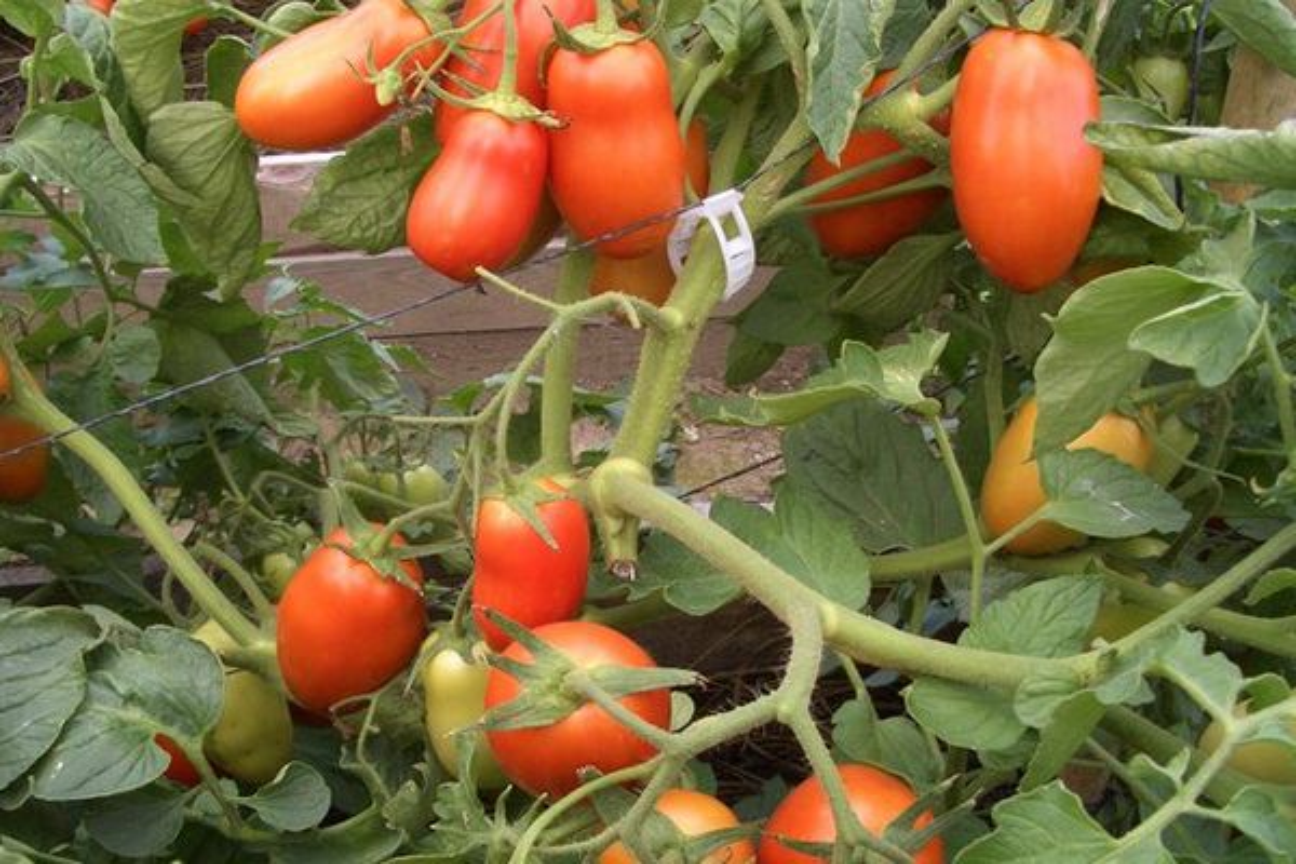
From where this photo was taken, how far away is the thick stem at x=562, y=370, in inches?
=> 37.7 inches
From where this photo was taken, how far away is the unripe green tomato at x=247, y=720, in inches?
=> 39.8 inches
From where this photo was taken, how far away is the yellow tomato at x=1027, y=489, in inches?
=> 37.4 inches
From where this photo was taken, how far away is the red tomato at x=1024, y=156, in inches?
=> 34.9 inches
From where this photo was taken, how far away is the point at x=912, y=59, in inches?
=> 37.0 inches
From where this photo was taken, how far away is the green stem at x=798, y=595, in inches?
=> 33.5 inches
